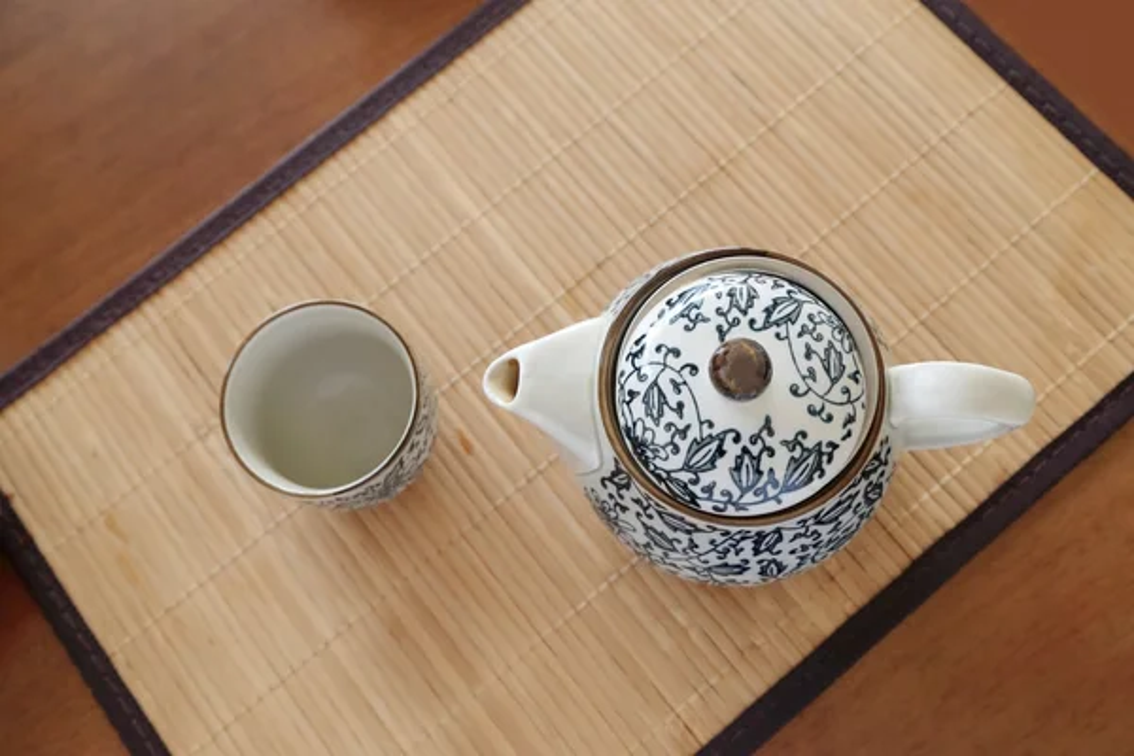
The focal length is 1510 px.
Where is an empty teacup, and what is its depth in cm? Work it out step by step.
Position in the image: (329, 405)
Endpoints: (237, 354), (424, 460)
Size in the image = sqrt((424 - 237)^2 + (460 - 354)^2) = 215 px
Physical size ≈ 9.0 cm
Distance from the camera = focal length * physical size / size in the image = 1510 * 9.0 / 215 = 63.2 cm
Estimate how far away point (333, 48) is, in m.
0.721
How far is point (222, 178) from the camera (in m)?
0.708
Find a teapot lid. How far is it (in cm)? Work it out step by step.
Position in the image: (741, 388)
Endpoints: (622, 339), (862, 437)
Size in the image = sqrt((862 - 622)^2 + (437 - 339)^2) = 259 px
Physical size ≈ 8.2 cm
Distance from the camera = focal length * physical size / size in the image = 1510 * 8.2 / 259 = 47.8 cm
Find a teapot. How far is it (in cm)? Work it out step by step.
Position in the image: (739, 414)
Endpoints: (486, 395), (1023, 422)
Size in the image = sqrt((1023 - 486)^2 + (422 - 395)^2) = 538 px
Physical size ≈ 17.2 cm
Distance from the camera = focal length * physical size / size in the image = 1510 * 17.2 / 538 = 48.3 cm
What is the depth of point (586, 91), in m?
0.696
